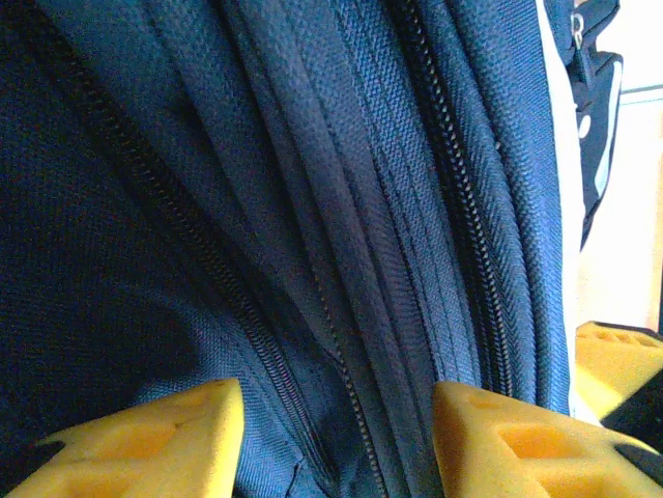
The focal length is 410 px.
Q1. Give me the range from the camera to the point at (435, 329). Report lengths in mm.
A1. 99 millimeters, roughly.

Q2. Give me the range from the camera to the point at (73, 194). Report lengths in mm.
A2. 85 millimeters, roughly.

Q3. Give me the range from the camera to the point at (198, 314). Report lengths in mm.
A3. 100 millimeters, roughly.

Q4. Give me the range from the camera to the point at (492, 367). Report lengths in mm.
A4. 107 millimeters, roughly.

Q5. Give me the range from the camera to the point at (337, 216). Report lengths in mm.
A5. 84 millimeters, roughly.

